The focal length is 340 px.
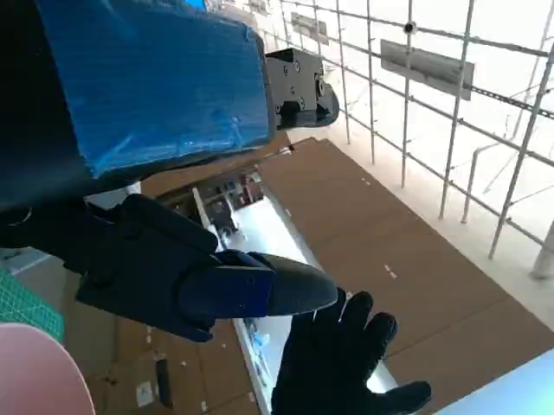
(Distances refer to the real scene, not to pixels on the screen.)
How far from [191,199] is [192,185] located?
0.316 meters

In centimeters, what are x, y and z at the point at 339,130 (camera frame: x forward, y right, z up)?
(446.2, 83.8, 103.5)

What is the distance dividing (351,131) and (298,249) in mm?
2027

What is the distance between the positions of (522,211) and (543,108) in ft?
2.766

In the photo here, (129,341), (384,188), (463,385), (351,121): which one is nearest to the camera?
(463,385)

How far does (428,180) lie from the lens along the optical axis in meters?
3.392

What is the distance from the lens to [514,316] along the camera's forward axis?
1.918 m

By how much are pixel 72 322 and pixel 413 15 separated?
3374 millimetres

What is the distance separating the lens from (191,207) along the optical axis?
11.224ft

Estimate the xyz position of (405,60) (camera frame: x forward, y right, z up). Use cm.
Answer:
(307.6, 118.2, 135.9)

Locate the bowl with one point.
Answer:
[35, 373]

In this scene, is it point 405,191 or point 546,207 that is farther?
point 405,191

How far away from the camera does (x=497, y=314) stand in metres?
1.945

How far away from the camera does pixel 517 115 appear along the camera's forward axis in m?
2.415

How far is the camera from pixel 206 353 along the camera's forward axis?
2.062 metres

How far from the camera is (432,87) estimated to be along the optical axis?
291.0 centimetres

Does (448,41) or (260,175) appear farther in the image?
(260,175)

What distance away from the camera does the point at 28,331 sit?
31.5 cm
